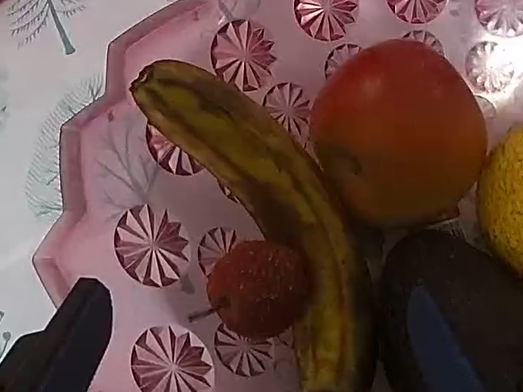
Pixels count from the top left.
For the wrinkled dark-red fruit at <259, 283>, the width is three centimetres.
